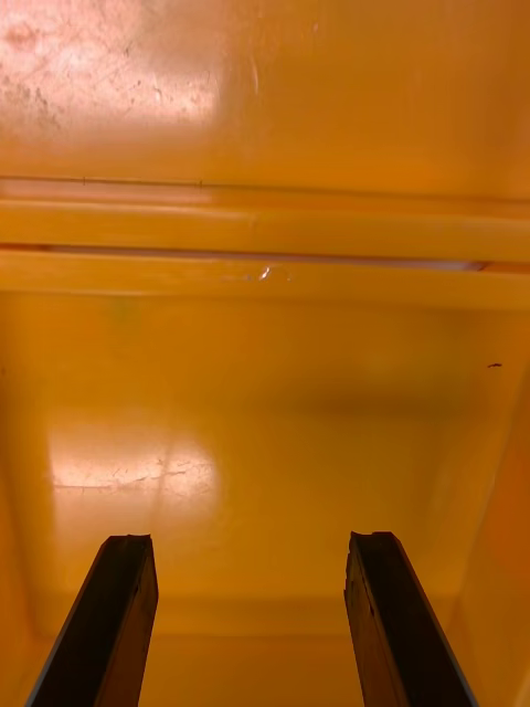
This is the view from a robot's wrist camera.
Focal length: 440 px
> Is the spot at 281,573 less than 120 millimetres away from where the picture was taken?
no
> What is the direct line distance between the spot at 305,613 and the spot at 281,573? No need to be exact. Say it as you would aloud.
forty-three millimetres
> Between the spot at 329,325 and the spot at 141,521, which is at greater depth?
the spot at 141,521
> Camera-to-spot at 23,207 range? No need to be exact. Say it as you would aloud.
one hundred forty-four millimetres
> What is the direct line distance between the spot at 329,325 and the spot at 141,521? No need to be exact. Say it as you would aloud.
one hundred seventy millimetres
> Need to know the nearer one: the spot at 208,316 or the spot at 467,661.
the spot at 208,316
